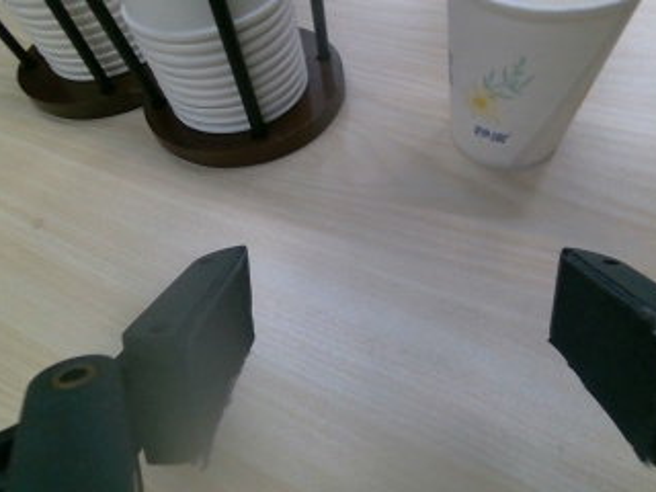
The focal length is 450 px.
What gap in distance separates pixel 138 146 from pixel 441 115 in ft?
0.52

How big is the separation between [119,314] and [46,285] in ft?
0.13

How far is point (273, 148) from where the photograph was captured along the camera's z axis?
21.5cm

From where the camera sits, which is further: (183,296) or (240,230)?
(240,230)

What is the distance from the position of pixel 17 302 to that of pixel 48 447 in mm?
176

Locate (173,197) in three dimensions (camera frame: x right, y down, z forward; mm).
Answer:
(-73, -23, 218)

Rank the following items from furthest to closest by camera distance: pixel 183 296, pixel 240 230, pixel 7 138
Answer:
pixel 7 138 → pixel 240 230 → pixel 183 296

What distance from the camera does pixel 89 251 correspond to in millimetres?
207

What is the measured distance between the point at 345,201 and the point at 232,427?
102mm

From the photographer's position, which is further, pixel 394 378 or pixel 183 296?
pixel 394 378

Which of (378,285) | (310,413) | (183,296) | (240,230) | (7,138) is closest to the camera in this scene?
(183,296)

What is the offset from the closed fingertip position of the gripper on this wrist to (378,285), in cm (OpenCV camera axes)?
(0.3, 0.9, 6.4)

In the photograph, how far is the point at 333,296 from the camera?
17.6cm

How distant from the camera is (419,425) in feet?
0.48

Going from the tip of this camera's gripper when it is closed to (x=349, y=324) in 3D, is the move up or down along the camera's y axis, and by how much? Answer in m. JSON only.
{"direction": "down", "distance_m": 0.023}

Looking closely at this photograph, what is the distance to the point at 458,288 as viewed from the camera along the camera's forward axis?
17.0 centimetres

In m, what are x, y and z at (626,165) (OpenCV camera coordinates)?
(0.134, -0.036, 0.189)

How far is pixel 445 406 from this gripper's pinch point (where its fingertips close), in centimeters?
6.4

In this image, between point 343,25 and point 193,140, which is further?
point 343,25

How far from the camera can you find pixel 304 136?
0.22m

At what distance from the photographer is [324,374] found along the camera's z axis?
0.524 ft

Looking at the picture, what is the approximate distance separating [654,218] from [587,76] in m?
0.07

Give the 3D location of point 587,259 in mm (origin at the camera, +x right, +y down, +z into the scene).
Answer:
(53, 3, 86)

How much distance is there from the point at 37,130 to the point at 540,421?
0.29 meters

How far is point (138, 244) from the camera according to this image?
8.07 inches

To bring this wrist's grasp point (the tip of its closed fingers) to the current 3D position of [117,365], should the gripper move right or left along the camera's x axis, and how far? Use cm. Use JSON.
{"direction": "left", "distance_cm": 4.8}

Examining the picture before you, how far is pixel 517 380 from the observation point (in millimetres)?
148
